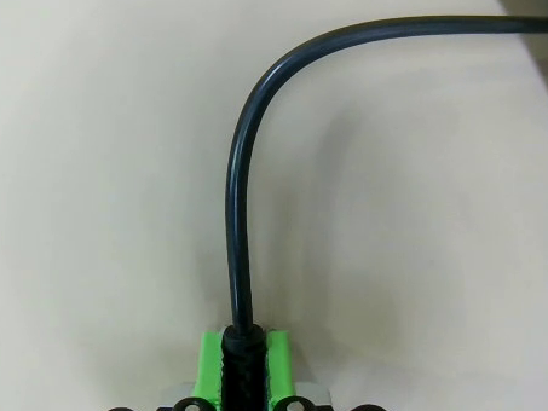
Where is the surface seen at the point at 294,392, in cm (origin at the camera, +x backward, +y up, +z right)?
(-10.9, -4.9, 0.6)

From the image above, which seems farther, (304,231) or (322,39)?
(304,231)

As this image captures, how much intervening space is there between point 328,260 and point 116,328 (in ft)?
0.287

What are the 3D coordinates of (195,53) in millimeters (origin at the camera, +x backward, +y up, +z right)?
(-157, 58, -29)

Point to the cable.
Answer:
[236, 208]

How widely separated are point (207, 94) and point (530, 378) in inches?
7.18

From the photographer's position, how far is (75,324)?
0.162 metres

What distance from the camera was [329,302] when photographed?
16.2 cm

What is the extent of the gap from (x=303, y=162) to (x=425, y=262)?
0.060m

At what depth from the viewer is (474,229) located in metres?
0.160

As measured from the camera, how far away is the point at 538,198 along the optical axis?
159 mm

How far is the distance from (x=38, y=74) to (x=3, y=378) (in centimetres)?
13.8

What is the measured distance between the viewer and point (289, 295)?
16.1cm

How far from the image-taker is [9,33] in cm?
15.7

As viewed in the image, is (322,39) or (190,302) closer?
(322,39)

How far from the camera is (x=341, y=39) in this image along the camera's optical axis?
142mm

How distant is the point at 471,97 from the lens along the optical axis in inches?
6.18
